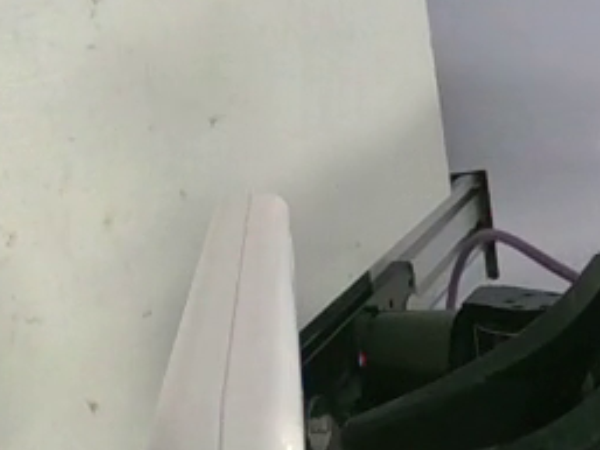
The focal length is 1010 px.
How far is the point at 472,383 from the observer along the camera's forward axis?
369 millimetres

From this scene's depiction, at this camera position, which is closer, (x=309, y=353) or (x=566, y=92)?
(x=309, y=353)

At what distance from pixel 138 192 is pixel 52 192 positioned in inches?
2.07

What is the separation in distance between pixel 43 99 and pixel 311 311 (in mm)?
225

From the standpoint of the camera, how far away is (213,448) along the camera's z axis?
0.326 ft

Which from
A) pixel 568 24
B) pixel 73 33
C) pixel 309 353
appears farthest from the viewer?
pixel 568 24

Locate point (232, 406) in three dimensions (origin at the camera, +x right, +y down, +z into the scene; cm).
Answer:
(-0.7, 1.9, 10.5)

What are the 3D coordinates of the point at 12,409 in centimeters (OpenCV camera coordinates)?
(-9.3, 6.0, 32.1)

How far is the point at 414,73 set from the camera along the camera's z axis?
2.333ft

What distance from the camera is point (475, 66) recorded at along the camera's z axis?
0.812 m

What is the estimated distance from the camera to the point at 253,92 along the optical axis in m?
0.492

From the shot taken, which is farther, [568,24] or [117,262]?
[568,24]

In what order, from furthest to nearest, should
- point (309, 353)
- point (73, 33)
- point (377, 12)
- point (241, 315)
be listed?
point (377, 12)
point (309, 353)
point (73, 33)
point (241, 315)

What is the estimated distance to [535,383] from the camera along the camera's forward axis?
364mm

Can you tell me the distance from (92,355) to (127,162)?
78 millimetres

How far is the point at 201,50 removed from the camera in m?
0.452

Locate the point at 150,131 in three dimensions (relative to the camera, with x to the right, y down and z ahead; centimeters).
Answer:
(-5.9, -3.6, 40.8)

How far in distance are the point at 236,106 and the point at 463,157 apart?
398mm

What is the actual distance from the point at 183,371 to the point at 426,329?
44.2 centimetres

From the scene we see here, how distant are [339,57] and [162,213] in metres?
0.216

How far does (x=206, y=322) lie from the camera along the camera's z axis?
12.6cm

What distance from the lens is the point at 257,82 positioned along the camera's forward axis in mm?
496

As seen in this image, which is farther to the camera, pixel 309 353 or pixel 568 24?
pixel 568 24
